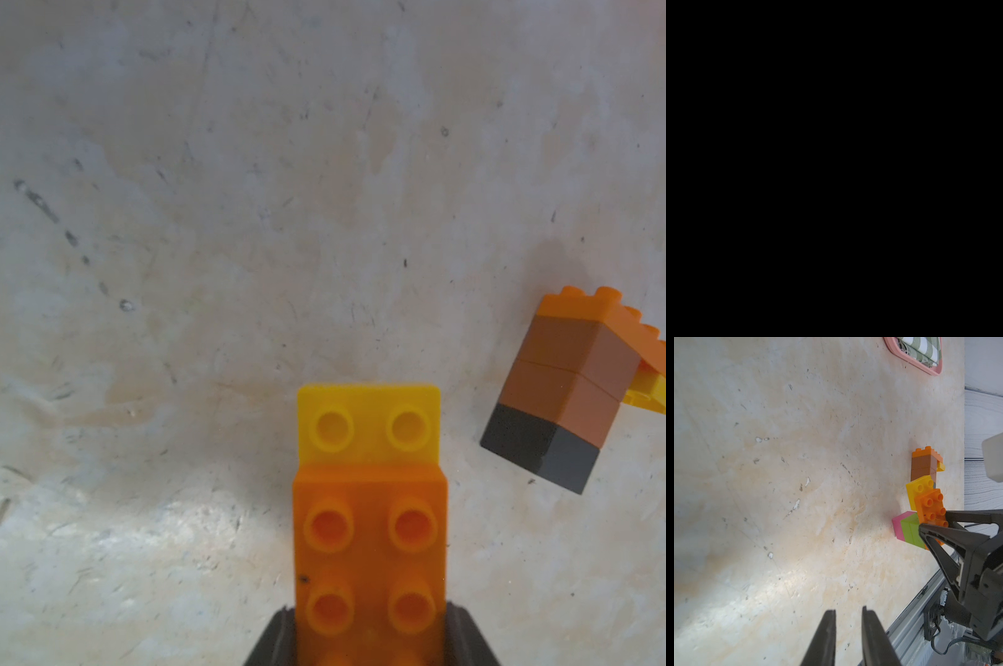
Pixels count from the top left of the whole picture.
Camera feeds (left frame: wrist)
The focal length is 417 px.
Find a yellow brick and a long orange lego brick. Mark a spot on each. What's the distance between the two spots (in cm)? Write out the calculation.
Yellow brick: pixel (369, 424), depth ≈ 8.2 cm
Long orange lego brick: pixel (369, 566), depth ≈ 7.8 cm
Gap in the image plane ≈ 2.5 cm
Depth gap = 8.2 - 7.8 = 0.4 cm
Total distance = √(gap in the image plane² + depth gap²) = √(2.5² + 0.4²) = 2.5 cm
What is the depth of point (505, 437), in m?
0.171
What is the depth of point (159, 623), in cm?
13.4
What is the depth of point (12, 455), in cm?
10.8
